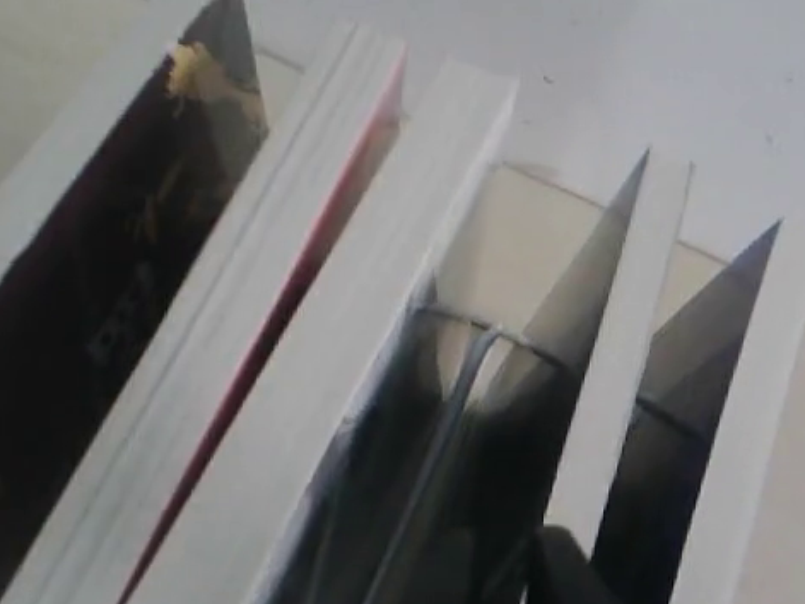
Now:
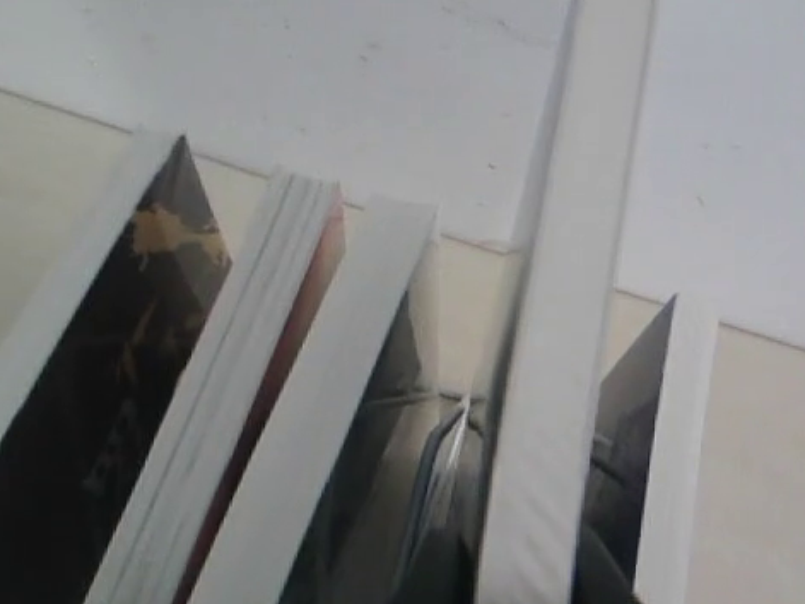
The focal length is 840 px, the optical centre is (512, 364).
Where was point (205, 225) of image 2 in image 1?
[248, 83]
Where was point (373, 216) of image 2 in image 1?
[443, 85]
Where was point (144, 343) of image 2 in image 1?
[168, 203]
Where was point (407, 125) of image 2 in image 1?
[465, 29]
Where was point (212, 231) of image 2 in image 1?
[254, 92]
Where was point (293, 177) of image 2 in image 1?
[356, 26]
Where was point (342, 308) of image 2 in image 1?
[400, 182]
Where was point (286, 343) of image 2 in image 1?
[333, 211]
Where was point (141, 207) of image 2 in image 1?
[183, 42]
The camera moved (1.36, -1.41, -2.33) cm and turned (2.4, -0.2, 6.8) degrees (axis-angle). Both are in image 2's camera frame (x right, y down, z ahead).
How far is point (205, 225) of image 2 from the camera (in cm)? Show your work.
Same point in image 1: (248, 83)
Lens distortion: small
Corrected for the turn = (248, 83) rotated by (-2.4, 0.2, -6.8) degrees = (225, 154)
Disparity in y = 154 − 225 = -71 px
Pixels from centre = 154 − 364 = -210 px
Depth = (focal length × move down − pixels from centre × move ahead) / disparity = (840 × (-1.41) − (-210) × (-2.33)) / (-71) = (-1184.4 − 489.3) / (-71) = -1673.7 / (-71) = 23.6 cm
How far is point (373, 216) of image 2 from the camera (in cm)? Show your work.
Same point in image 1: (443, 85)
Lens distortion: small
Corrected for the turn = (443, 85) rotated by (-2.4, 0.2, -6.8) degrees = (417, 133)
Disparity in y = 133 − 216 = -83 px
Pixels from centre = 133 − 364 = -231 px
Depth = (focal length × move down − pixels from centre × move ahead) / disparity = (840 × (-1.41) − (-231) × (-2.33)) / (-83) = (-1184.4 − 538.23) / (-83) = -1722.63 / (-83) = 20.8 cm
